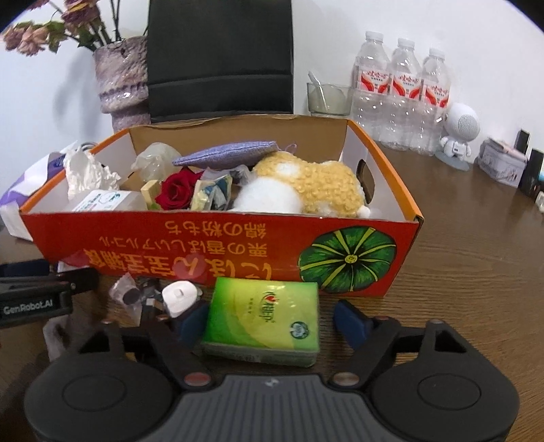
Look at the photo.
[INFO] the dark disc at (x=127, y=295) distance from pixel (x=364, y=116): 457 millimeters.
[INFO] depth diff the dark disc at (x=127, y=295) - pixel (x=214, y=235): 23 millimeters.
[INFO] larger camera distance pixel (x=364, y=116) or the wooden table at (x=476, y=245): Pixel (x=364, y=116).
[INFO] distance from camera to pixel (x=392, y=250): 137 millimeters.
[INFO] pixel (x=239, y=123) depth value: 306 millimeters.
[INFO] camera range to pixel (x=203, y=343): 121 millimeters.
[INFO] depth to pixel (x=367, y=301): 170 millimeters.
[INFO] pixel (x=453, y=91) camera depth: 351 millimeters.
